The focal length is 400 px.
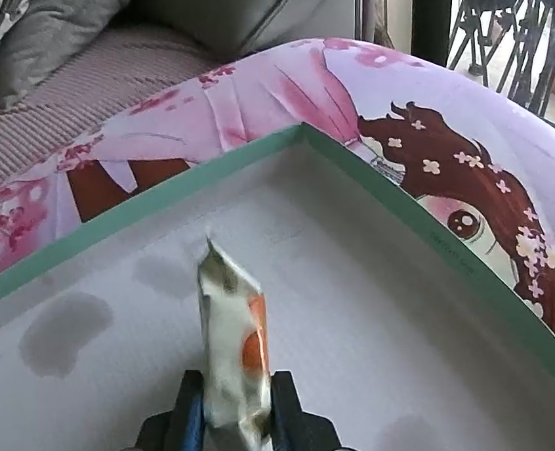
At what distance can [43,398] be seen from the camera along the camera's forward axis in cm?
15.8

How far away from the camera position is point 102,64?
41.1 cm

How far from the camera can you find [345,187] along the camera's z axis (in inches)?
8.70

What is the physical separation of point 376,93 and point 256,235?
0.168 metres

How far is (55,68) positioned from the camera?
1.332ft

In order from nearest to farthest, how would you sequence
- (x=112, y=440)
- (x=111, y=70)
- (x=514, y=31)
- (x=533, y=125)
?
(x=112, y=440) < (x=533, y=125) < (x=111, y=70) < (x=514, y=31)

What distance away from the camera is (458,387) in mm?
148

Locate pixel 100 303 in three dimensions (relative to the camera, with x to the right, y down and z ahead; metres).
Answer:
(-0.092, 0.040, 0.194)

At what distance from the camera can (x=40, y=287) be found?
194mm

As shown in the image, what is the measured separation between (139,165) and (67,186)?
0.057 meters

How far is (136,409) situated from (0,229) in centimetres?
18.9

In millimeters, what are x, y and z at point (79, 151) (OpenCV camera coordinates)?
(-159, -64, 297)

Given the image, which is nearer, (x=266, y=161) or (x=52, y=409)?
(x=52, y=409)

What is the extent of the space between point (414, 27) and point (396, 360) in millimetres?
882

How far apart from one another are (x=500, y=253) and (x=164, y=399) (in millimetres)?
181

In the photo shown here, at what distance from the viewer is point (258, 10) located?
0.387 m

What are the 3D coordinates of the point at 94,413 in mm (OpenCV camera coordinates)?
(-82, 83, 153)

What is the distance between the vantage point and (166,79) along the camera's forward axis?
1.291 feet

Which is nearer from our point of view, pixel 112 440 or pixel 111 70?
pixel 112 440

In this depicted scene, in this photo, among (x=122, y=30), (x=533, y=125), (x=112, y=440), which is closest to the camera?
(x=112, y=440)

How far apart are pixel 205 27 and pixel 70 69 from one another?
16.6 cm

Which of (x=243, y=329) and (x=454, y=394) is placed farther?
(x=454, y=394)

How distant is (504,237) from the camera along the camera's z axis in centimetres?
19.8
